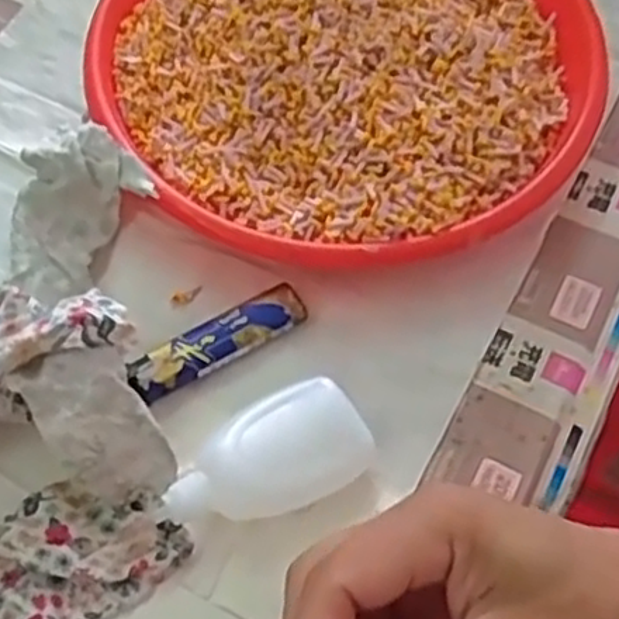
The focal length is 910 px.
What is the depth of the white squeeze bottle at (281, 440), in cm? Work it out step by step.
Edges: (161, 516), (361, 416)
True span: about 8.6 cm
Apparent span = sqrt((361 - 161)^2 + (516 - 416)^2) = 224 px
Distance from the camera = focal length * true span / apparent span = 910 * 8.6 / 224 = 34.9 cm
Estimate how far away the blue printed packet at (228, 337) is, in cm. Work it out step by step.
Edges: (132, 386), (300, 298)
True span: about 8.0 cm
Apparent span = sqrt((300 - 132)^2 + (386 - 298)^2) = 190 px
Distance from the camera = focal length * true span / apparent span = 910 * 8.0 / 190 = 38.3 cm
